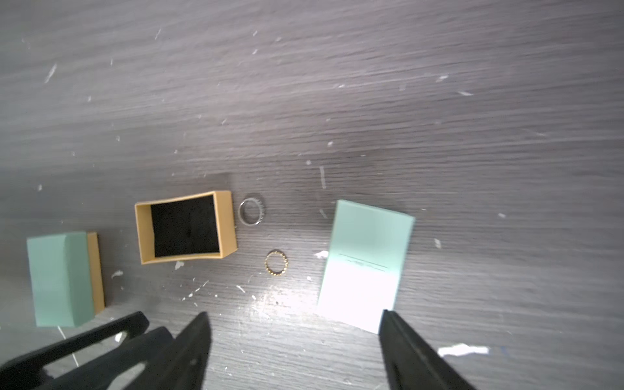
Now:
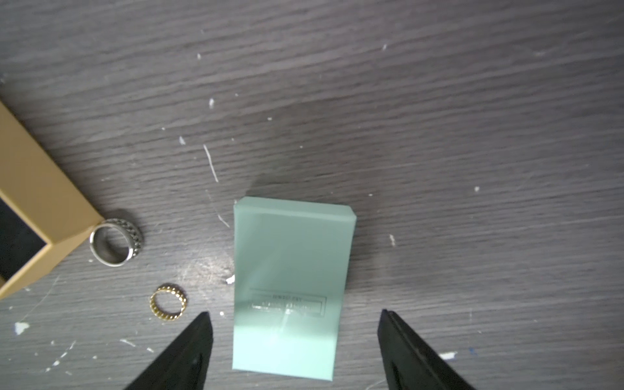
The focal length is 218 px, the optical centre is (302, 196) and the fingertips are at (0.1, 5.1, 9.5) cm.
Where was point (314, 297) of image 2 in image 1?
[380, 267]
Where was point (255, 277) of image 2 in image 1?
[344, 247]
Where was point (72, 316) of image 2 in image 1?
[212, 263]
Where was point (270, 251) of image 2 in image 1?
[356, 231]
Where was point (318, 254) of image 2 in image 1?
[387, 238]
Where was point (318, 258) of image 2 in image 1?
[387, 240]
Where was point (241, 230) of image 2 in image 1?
[340, 216]
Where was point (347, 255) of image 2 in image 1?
[407, 241]
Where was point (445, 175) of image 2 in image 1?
[477, 203]
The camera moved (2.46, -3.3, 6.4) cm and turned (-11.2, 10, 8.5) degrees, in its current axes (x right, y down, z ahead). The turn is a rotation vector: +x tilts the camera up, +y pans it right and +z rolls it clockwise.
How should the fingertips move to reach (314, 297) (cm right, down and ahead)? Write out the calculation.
Match in image 1: (380, 267)
Lens distortion: small
Corrected for the turn = (380, 267) rotated by (11.2, -10, -8.5) degrees = (343, 212)
Shift in y = 212 - 297 = -85 px
Pixels from centre = 212 - 196 = 16 px
Depth = (focal length * move down - pixels from centre * move ahead) / shift = (218 * (-3.3) - 16 * 6.4) / (-85) = (-719.4 - 102.4) / (-85) = -821.8 / (-85) = 9.7 cm
Right of the camera ≈ 0.5 cm
Down from the camera ≈ 4.2 cm
From the fingertips = (right, down, depth) - fingertips = (0.5, 4.2, 9.7) - (0.1, 5.1, 9.5) = (0.4, -0.9, 0.2) cm
Between the fingers? maybe
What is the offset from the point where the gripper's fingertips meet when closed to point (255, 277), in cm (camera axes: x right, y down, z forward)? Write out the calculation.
Match in image 1: (344, 247)
Lens distortion: small
Corrected for the turn = (344, 247) rotated by (11.2, -10, -8.5) degrees = (309, 199)
Shift in y = 199 - 277 = -78 px
Pixels from centre = 199 - 196 = 3 px
Depth = (focal length * move down - pixels from centre * move ahead) / shift = (218 * (-3.3) - 3 * 6.4) / (-78) = (-719.4 - 19.2) / (-78) = -738.6 / (-78) = 9.5 cm
Right of the camera ≈ -2.0 cm
Down from the camera ≈ 3.3 cm
From the fingertips = (right, down, depth) - fingertips = (-2.0, 3.3, 9.5) - (0.1, 5.1, 9.5) = (-2.1, -1.8, 0.0) cm
Between the fingers? maybe
